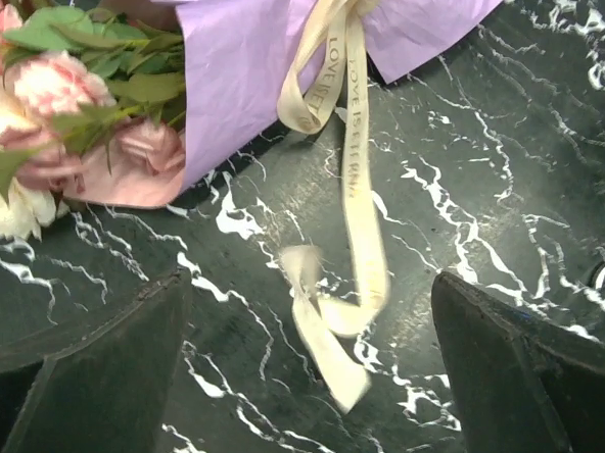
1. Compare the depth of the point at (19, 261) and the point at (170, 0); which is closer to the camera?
the point at (170, 0)
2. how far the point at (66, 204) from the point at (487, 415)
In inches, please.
roughly 13.6 inches
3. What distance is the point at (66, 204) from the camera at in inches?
roughly 13.8 inches
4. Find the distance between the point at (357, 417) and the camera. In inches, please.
roughly 13.6 inches
